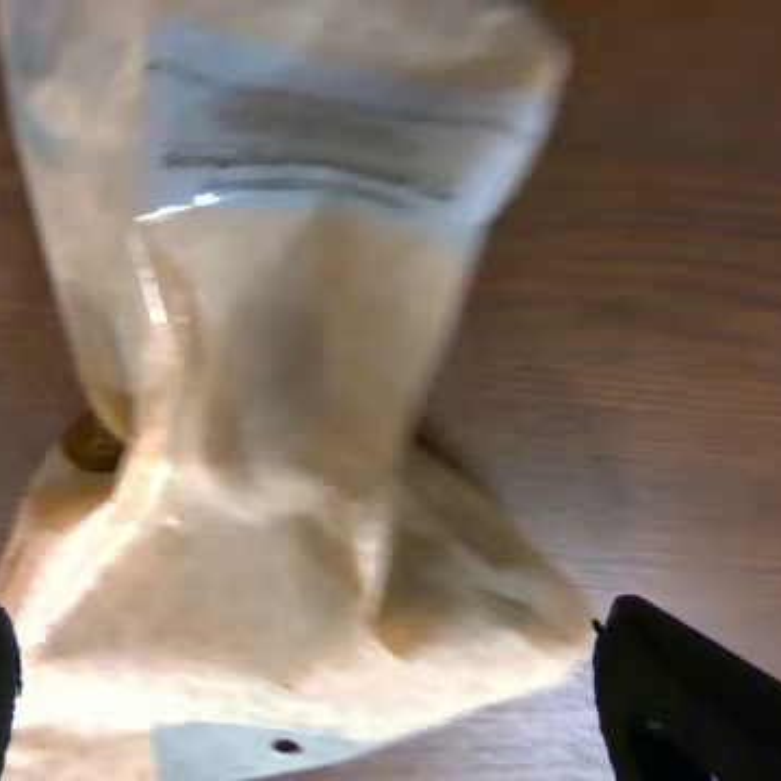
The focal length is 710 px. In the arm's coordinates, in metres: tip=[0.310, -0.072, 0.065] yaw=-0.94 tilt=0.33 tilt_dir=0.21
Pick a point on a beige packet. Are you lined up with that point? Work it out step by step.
Beige packet: at (276, 595)
Where the gripper would land: (291, 542)
Offset right in the picture ≈ -0.003 m
Offset up in the picture ≈ -0.010 m
Picture right, in the arm's axes = (cos(yaw), sin(yaw)) = (cos(-0.94), sin(-0.94)) = (0.590, -0.808)
Picture up, in the arm's axes = (-sin(yaw), cos(yaw)) = (0.808, 0.590)
Move = offset right × picture right + offset up × picture up = -0.003 × (0.590, -0.808) + (-0.010) × (0.808, 0.590) = (-0.010, -0.003) m
New position = tip + move = (0.310, -0.072) + (-0.010, -0.003) = (0.300, -0.075) m
Distance to move = √((-0.010)² + (-0.003)²) = 0.010 m
Lined up (within 0.02 m)? 0.010 < 0.02, so yes
